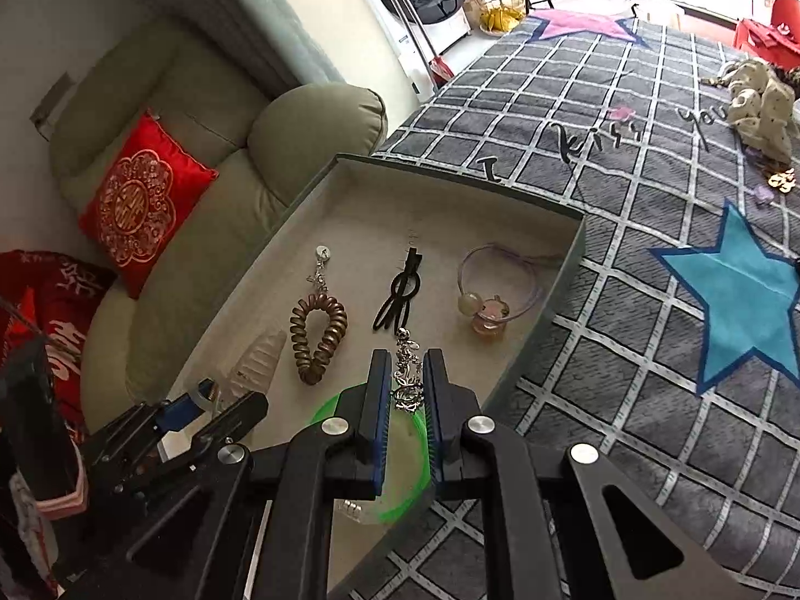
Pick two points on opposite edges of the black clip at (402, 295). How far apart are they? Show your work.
Real span ~ 5.2 cm
Edges: (387, 328), (421, 254)
Apparent span = sqrt((421 - 387)**2 + (328 - 254)**2) = 81 px
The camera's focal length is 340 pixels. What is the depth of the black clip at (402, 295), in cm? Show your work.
Depth = focal length * real span / apparent span = 340 * 5.2 / 81 = 21.8 cm
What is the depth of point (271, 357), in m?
0.196
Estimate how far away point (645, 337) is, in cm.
14.4
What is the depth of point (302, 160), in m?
0.508
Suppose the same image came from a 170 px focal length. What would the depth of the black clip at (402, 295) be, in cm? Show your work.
Depth = focal length * real span / apparent span = 170 * 5.2 / 81 = 10.9 cm
